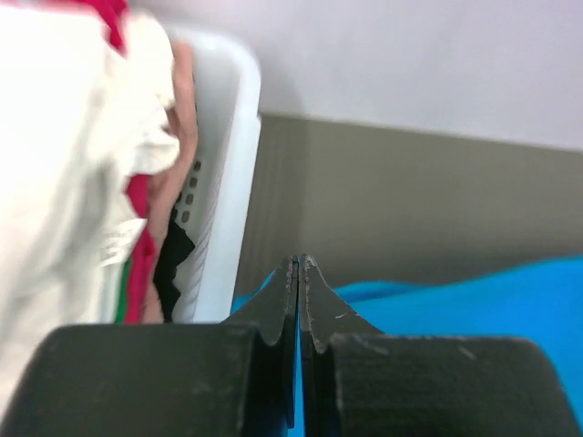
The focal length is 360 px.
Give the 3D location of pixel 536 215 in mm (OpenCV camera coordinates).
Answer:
(233, -4, 342)

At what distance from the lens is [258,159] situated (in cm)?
32.6

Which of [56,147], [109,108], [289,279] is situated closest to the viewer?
[289,279]

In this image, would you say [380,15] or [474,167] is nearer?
[380,15]

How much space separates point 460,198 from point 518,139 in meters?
0.10

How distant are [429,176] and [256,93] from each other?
0.644 feet

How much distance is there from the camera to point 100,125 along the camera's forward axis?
182 mm

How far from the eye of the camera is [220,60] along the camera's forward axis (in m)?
0.24

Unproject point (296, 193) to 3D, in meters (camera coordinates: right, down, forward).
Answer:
(0.000, -0.023, 0.320)

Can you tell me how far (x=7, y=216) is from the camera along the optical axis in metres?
0.15

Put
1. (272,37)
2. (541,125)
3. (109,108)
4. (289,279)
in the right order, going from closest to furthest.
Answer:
(289,279) → (109,108) → (272,37) → (541,125)

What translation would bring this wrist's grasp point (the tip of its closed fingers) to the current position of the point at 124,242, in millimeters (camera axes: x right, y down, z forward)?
(-94, -6, 43)

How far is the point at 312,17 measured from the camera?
0.24 metres

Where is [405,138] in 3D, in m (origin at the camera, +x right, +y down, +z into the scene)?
(0.109, -0.080, 0.353)

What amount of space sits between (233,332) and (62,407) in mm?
15

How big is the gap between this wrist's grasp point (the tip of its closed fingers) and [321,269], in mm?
154

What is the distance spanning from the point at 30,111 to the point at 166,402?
182 mm

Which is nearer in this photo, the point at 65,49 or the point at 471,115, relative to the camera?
the point at 65,49

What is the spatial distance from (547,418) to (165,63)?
246 mm

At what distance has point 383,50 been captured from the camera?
0.27 metres

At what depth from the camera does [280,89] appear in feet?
1.03

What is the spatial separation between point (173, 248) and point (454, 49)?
257 millimetres

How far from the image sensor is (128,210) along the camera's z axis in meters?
0.20

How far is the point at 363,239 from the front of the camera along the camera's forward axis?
313 mm

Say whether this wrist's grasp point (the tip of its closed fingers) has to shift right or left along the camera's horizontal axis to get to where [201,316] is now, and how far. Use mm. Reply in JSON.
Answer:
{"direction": "left", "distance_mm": 48}

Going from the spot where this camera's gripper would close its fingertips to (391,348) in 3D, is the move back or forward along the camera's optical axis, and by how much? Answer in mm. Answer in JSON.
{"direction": "back", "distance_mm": 116}
